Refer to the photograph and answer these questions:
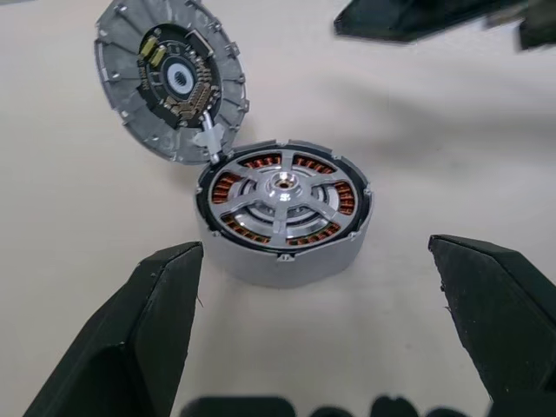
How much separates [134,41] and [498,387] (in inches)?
6.86

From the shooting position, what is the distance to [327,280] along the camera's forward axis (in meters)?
0.157

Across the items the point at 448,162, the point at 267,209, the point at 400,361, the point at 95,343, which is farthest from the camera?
the point at 448,162

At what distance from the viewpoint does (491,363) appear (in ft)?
0.245

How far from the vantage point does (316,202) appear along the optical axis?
0.532 ft

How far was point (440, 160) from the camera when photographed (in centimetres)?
22.0

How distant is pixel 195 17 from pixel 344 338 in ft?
0.533

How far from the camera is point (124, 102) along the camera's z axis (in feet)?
0.493

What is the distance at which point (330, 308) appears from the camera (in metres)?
0.146

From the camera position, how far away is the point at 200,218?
0.508 ft

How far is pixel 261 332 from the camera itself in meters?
0.138

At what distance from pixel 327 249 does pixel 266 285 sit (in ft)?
0.106

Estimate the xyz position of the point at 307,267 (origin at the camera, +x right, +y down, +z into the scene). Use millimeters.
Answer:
(12, 24, 146)

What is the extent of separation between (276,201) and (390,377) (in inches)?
3.35

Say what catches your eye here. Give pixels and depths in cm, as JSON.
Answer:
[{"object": "motor housing", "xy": [282, 213], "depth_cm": 15.6}, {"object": "spoked rotor", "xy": [280, 188], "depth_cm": 16.7}]

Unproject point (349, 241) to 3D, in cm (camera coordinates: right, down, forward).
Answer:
(3.1, 1.4, 15.0)

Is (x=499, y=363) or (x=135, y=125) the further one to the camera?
(x=135, y=125)

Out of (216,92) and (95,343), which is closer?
(95,343)
